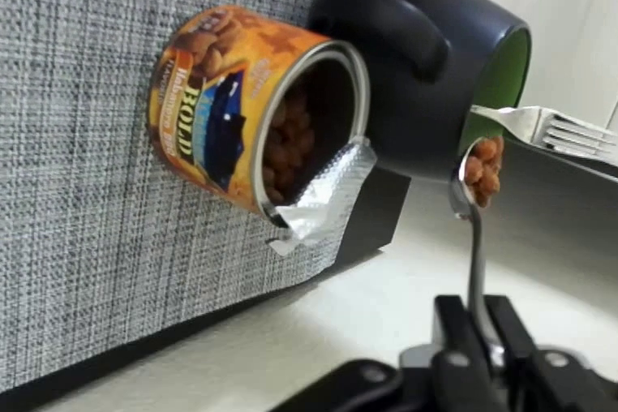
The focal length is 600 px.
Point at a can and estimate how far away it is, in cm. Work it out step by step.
Position in the image: (243, 62)
Edges: (160, 59), (340, 147)
Apparent size = √((340 - 160)² + (147 - 59)²) = 200 px
True size ≈ 8.3 cm
Distance from the camera = focal length × true size / apparent size = 600 × 8.3 / 200 = 24.9 cm
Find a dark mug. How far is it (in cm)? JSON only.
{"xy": [441, 44], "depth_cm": 26.8}
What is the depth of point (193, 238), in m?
0.318
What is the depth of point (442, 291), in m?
0.543
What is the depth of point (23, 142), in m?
0.212
